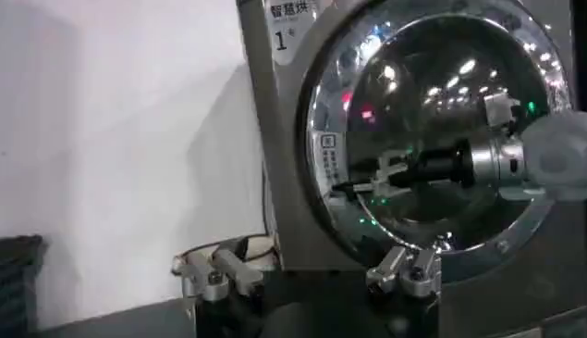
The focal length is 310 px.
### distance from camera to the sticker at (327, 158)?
roughly 53.5 cm

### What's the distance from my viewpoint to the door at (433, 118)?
roughly 55.2 cm

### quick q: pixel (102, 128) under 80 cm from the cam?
no

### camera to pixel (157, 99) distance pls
roughly 118.7 cm

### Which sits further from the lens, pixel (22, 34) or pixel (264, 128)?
pixel (22, 34)

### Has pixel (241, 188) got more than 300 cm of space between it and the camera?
no

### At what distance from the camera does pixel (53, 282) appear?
roughly 110.5 cm

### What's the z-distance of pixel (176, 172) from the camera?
roughly 118.2 cm

